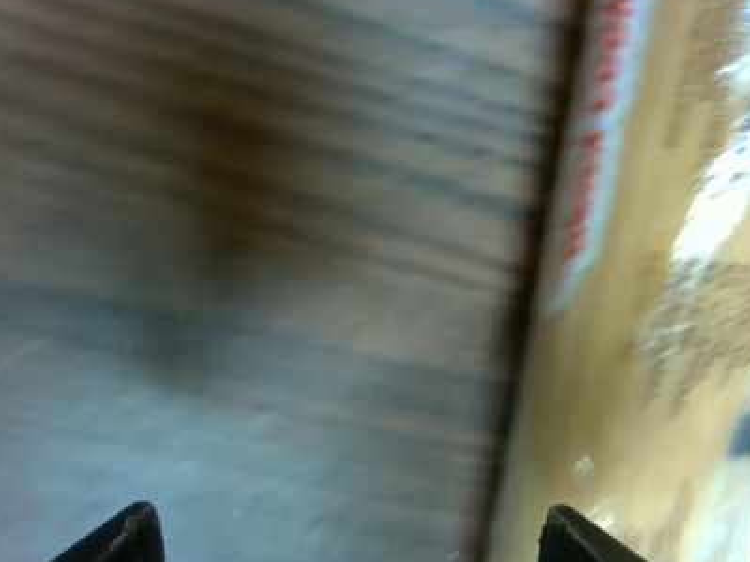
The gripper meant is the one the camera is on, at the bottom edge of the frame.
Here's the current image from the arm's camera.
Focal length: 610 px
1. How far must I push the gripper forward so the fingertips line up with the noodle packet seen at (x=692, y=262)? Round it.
4 centimetres.
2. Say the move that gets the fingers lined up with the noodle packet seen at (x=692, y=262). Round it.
Right 7 centimetres / up 3 centimetres.
